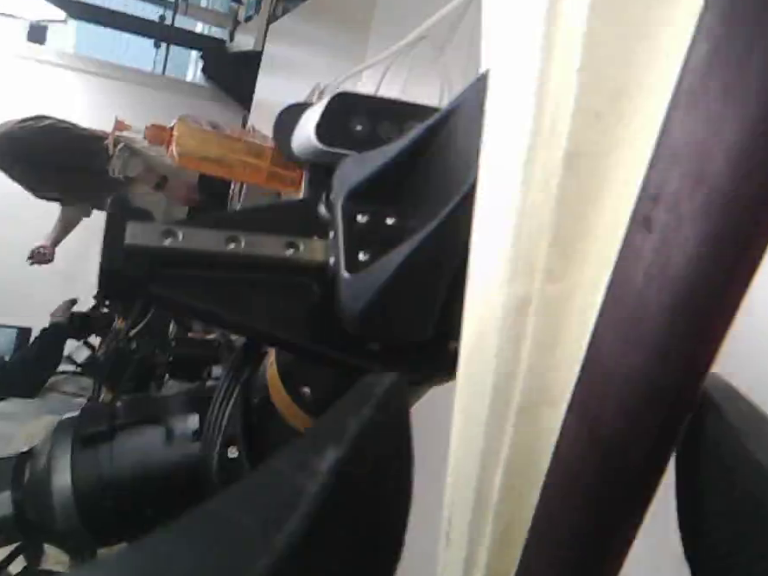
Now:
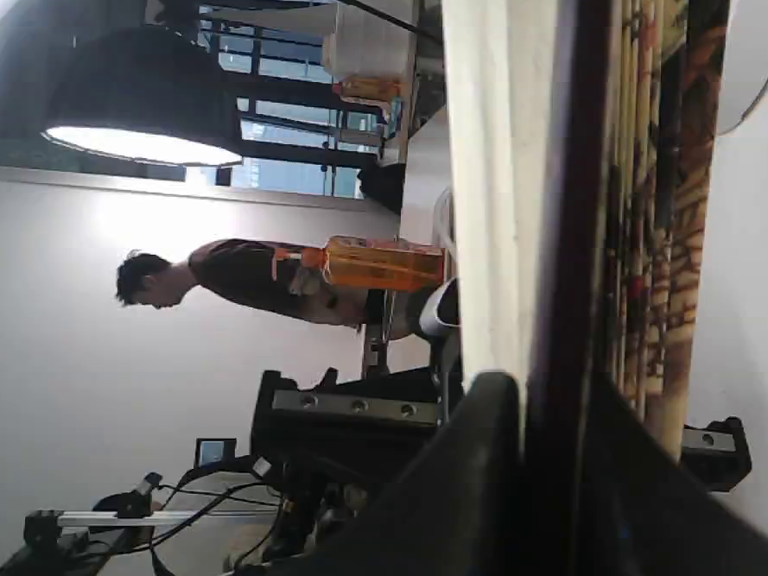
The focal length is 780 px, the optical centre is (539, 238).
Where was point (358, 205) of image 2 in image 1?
[195, 92]
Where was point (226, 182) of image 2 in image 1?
[40, 41]
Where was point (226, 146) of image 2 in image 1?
[51, 0]
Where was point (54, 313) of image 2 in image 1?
out of view
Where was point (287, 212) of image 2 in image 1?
[111, 86]
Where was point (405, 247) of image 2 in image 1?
[262, 139]
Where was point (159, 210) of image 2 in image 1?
out of view
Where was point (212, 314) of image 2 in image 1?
[12, 186]
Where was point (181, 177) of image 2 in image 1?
out of view
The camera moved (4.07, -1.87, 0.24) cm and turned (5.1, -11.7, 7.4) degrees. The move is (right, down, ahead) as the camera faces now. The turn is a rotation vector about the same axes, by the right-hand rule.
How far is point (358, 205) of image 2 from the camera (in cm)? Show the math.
Same point in image 1: (195, 92)
Lens distortion: small
With the camera's turn undone = (195, 92) rotated by (-5.1, 11.7, -7.4) degrees = (364, 202)
Disparity in x = 364 − 358 = 6 px, too small to triangulate
Estimated depth ≈ 374.6 cm
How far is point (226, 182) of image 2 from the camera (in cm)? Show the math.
Same point in image 1: (40, 41)
Lens distortion: small
With the camera's turn undone = (40, 41) rotated by (-5.1, 11.7, -7.4) degrees = (232, 178)
Disparity in x = 232 − 226 = 6 px, too small to triangulate
Estimated depth ≈ 370.6 cm
